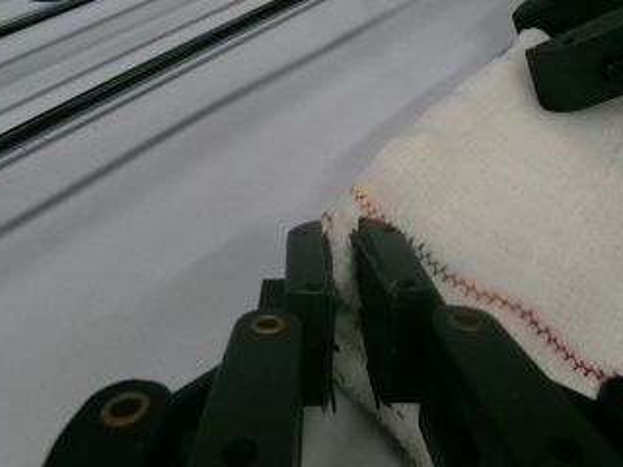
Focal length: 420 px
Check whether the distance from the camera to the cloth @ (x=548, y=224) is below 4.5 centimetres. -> no
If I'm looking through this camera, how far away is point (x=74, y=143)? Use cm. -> roughly 12.5 centimetres
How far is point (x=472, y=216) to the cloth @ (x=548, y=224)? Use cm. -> roughly 1.9 centimetres
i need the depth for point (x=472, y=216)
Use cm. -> roughly 9.8 centimetres
